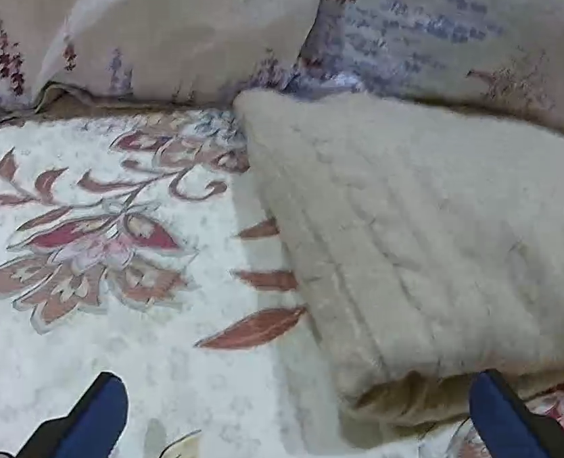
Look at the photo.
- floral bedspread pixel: (x=30, y=293)
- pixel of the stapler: Stapler not visible
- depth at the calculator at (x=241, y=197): Calculator not visible
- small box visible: No
